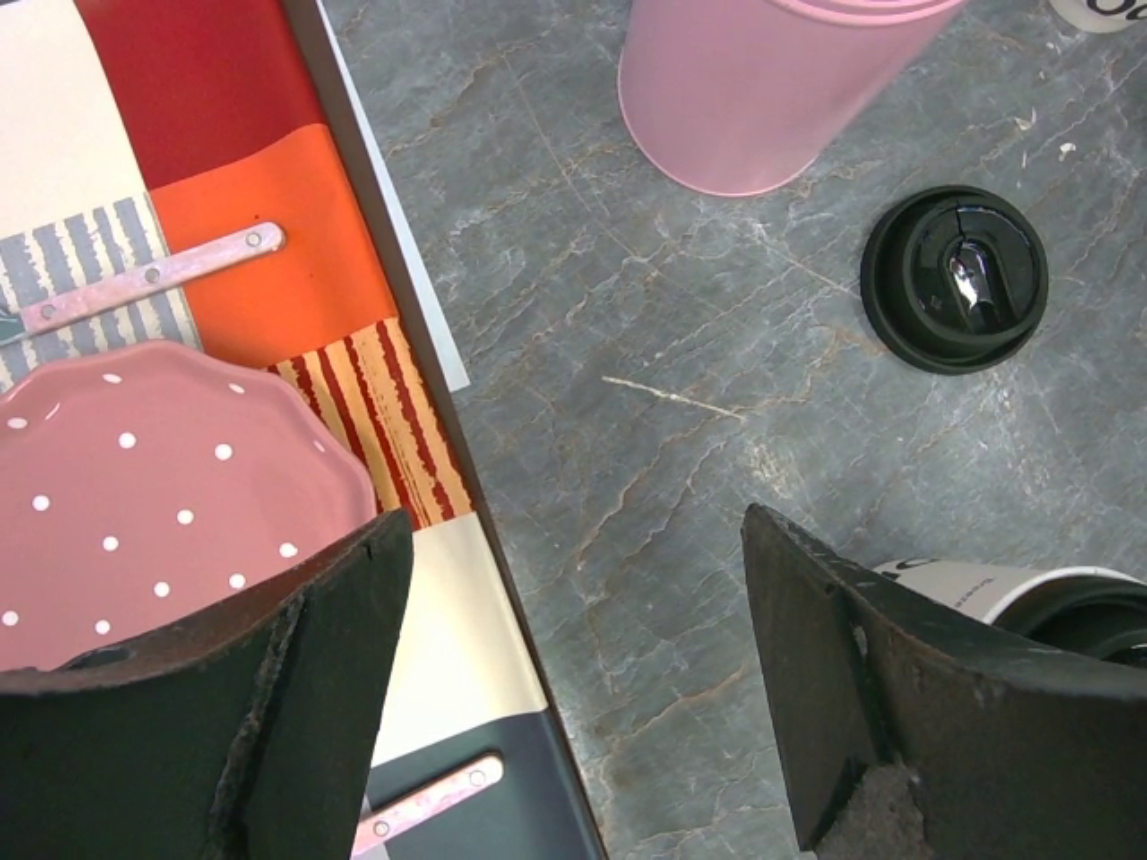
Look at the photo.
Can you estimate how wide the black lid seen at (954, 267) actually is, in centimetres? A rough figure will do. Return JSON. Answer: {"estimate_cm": 8}
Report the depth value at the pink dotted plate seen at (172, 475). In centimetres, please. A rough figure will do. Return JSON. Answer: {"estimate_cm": 30}
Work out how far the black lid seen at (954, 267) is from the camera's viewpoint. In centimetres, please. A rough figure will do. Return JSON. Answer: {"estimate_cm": 32}
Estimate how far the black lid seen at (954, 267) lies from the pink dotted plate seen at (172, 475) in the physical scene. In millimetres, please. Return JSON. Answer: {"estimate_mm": 358}
